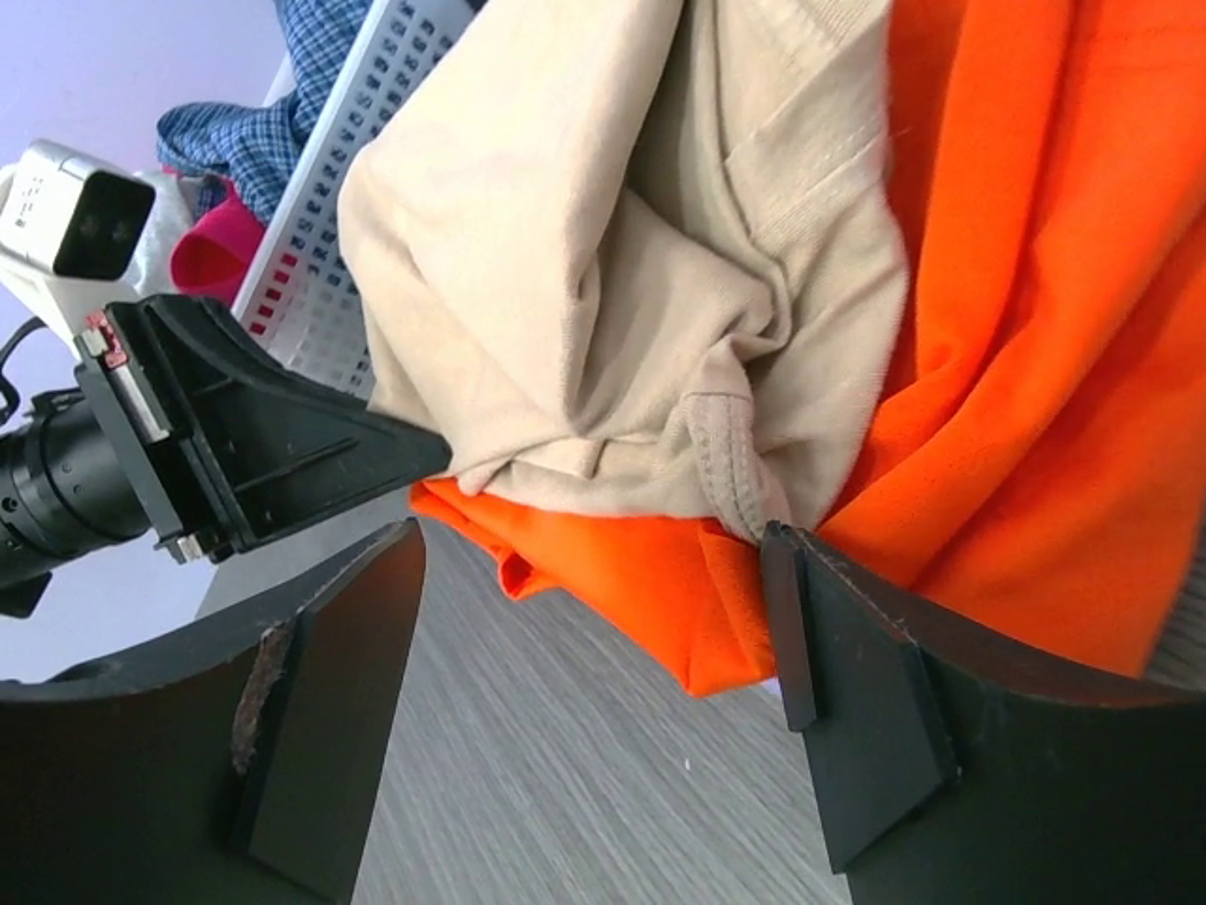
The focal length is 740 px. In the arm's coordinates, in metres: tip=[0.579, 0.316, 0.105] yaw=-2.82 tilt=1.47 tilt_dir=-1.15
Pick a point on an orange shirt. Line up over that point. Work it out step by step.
Orange shirt: pixel (1018, 283)
Spot straight below the gripper: (688, 581)
Gap right in the image ≈ 0.082 m
Gap up in the image ≈ 0.035 m
Image right, in the arm's axes = (cos(yaw), sin(yaw)) = (cos(-2.82), sin(-2.82)) = (-0.949, -0.316)
Image up, in the arm's axes = (-sin(yaw), cos(yaw)) = (0.316, -0.949)
Move = gap right × image right + gap up × image up = 0.082 × (-0.949, -0.316) + 0.035 × (0.316, -0.949) = (-0.067, -0.059) m
New position = tip + move = (0.579, 0.316) + (-0.067, -0.059) = (0.512, 0.257) m
Distance to move = √((-0.067)² + (-0.059)²) = 0.089 m
Already lined up (within 0.02 m)? 0.089 ≥ 0.02, so no
